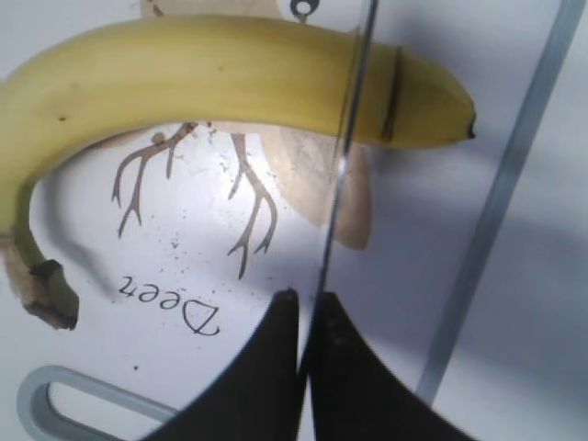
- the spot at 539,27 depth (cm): 16.1
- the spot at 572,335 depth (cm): 17.8
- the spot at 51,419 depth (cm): 20.7
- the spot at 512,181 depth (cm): 16.9
